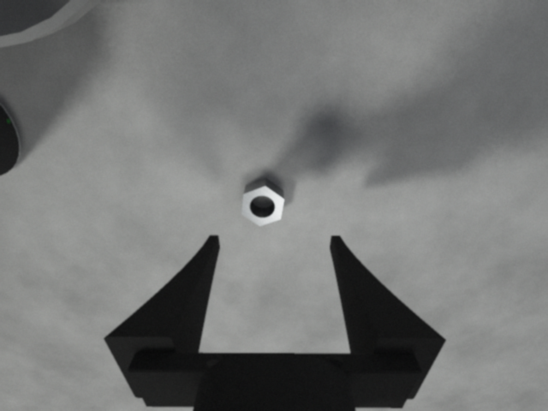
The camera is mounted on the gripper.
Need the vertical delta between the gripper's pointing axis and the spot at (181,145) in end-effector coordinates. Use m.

0.040 metres up

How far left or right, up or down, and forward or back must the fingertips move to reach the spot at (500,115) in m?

0.132 metres to the right, 0.058 metres up and 0.045 metres forward

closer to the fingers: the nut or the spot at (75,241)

the nut

